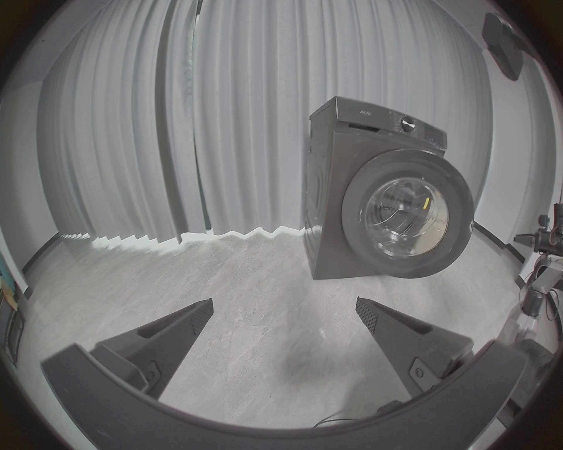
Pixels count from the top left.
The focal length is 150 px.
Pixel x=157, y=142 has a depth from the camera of 673 millimeters.
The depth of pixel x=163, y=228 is 929 millimeters.
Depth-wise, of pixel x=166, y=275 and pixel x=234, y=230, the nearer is pixel x=166, y=275.
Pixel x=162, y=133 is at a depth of 703 millimeters.
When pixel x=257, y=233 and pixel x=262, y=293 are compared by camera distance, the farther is pixel x=257, y=233.
